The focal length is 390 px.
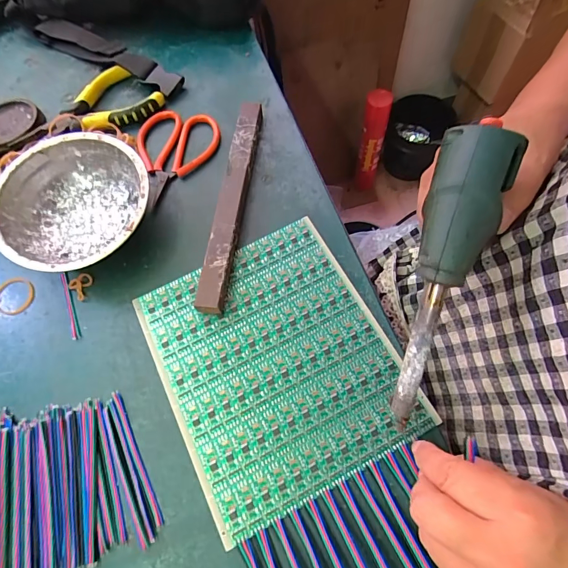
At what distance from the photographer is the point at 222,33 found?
44.6 cm

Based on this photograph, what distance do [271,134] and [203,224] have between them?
0.117 meters

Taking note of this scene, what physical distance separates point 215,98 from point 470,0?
2.741ft

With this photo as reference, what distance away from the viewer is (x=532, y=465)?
0.781 feet

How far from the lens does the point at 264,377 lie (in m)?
0.288

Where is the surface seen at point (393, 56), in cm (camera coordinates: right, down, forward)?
(27.7, -57.6, 97.5)

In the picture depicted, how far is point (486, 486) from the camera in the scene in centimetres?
20.1

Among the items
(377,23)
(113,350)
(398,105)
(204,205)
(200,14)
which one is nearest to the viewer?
(113,350)

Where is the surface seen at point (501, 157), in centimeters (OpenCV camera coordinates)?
(11.3, -6.6, 20.1)

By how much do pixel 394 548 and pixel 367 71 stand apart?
103.7cm

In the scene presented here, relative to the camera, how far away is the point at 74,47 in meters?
0.440

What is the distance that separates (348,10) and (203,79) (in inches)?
23.06

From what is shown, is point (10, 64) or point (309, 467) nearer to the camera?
point (309, 467)

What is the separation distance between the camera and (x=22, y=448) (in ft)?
0.894

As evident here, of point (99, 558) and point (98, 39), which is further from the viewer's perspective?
point (98, 39)

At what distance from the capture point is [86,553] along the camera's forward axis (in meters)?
0.246

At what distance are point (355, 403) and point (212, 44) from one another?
16.51 inches

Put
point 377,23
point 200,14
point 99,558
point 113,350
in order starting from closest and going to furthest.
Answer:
point 99,558
point 113,350
point 200,14
point 377,23

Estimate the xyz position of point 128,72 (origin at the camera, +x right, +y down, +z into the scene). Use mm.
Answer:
(-169, -229, 417)

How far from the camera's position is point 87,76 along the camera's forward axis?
434 mm

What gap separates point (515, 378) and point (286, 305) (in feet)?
0.544

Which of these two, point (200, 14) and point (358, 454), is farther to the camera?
point (200, 14)

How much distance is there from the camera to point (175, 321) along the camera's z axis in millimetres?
311
